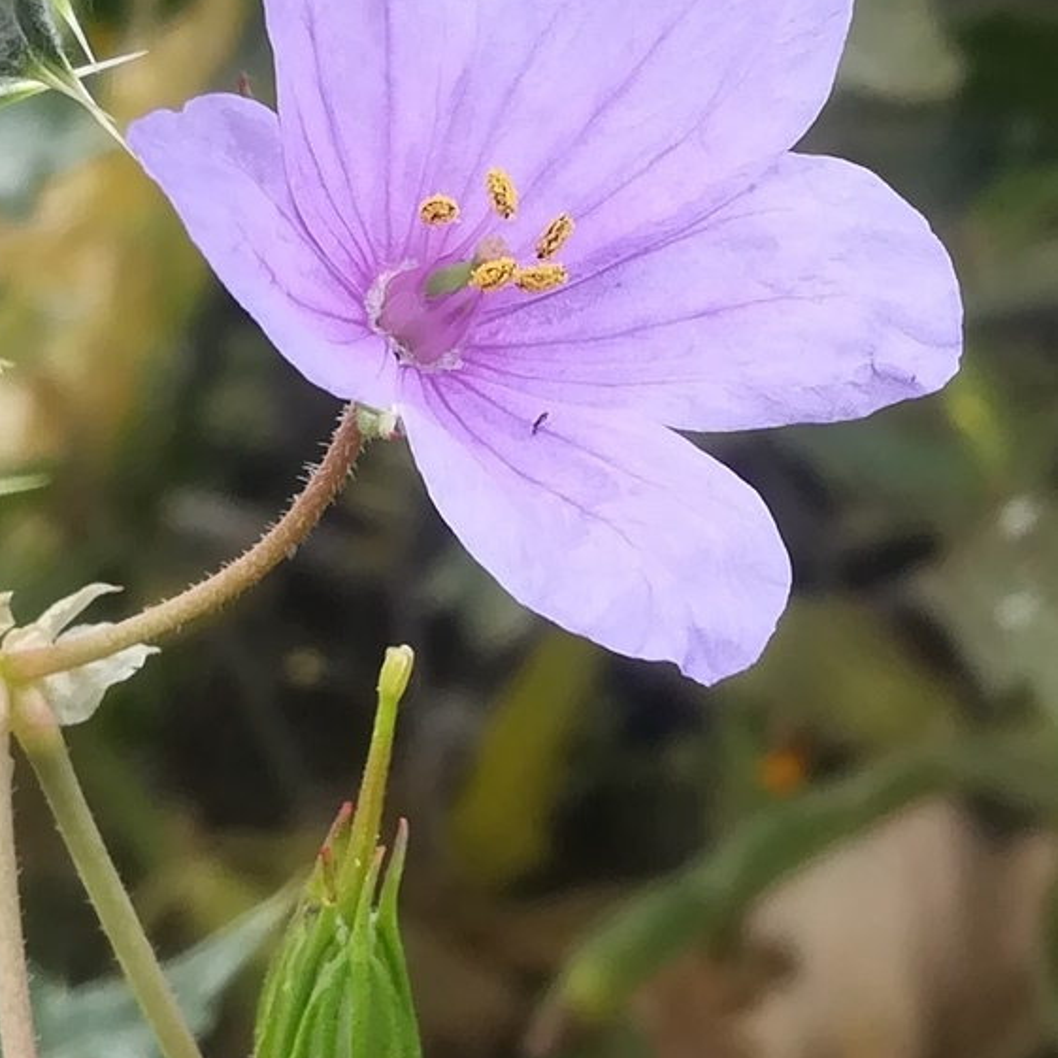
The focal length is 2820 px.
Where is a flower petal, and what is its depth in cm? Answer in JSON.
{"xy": [749, 314], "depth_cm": 11.9}
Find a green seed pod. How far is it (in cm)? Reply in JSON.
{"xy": [342, 1049], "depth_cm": 11.7}
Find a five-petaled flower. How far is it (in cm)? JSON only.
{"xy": [570, 214], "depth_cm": 12.6}
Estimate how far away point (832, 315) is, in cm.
11.7
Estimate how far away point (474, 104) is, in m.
0.122
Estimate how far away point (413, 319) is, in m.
0.126
